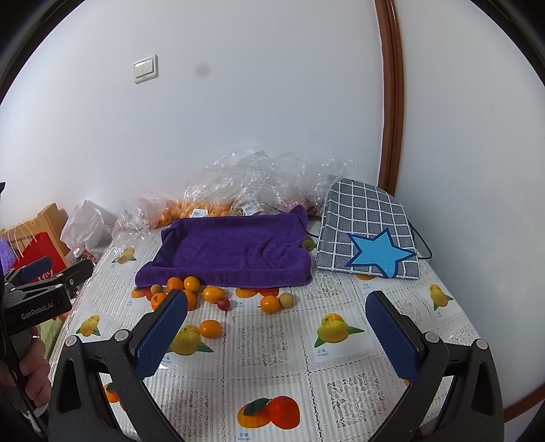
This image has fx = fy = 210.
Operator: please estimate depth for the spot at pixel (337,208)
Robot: around 21 in
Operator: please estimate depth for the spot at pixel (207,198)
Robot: around 25 in
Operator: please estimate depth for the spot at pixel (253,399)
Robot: around 8 in
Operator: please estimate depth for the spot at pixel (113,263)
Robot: around 18 in
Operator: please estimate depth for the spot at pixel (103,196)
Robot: around 25 in
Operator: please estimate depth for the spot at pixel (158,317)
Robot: around 3 in
